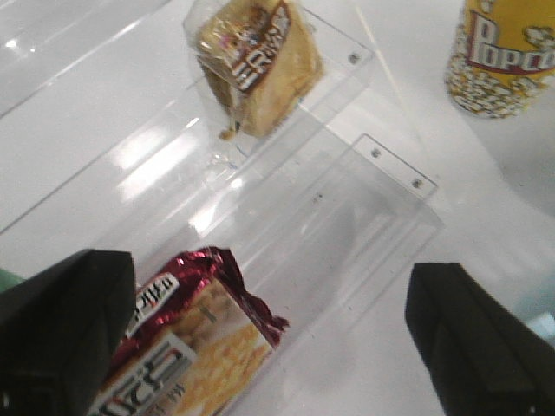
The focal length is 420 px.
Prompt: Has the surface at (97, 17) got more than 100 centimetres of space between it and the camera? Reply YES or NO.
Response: NO

